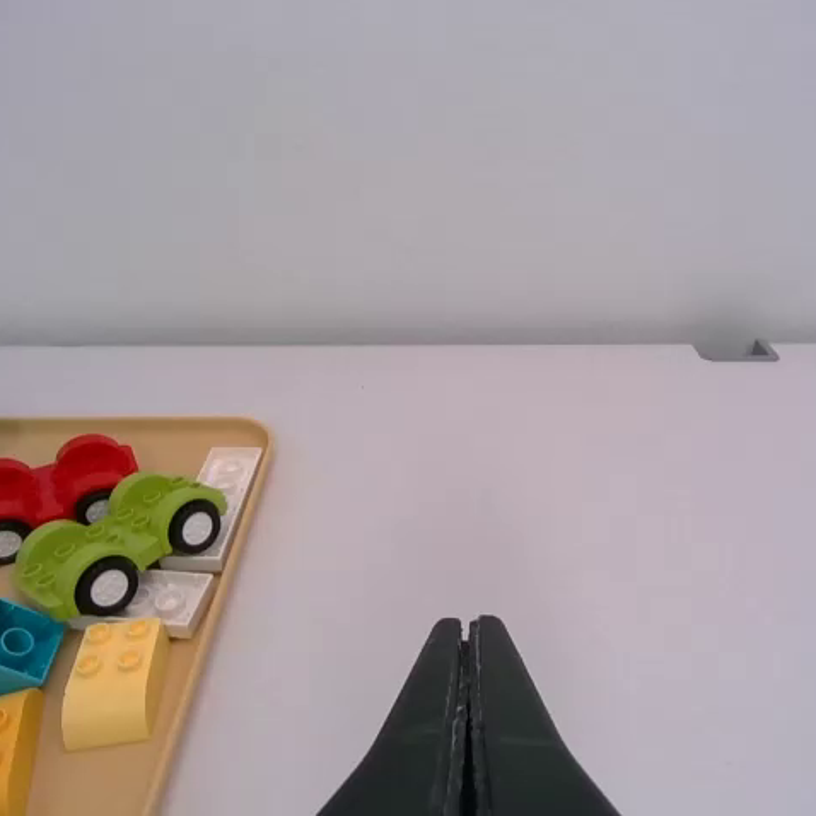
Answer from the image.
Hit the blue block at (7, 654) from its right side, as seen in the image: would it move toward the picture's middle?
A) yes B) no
B) no
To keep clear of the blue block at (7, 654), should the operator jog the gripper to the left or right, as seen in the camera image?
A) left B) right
B) right
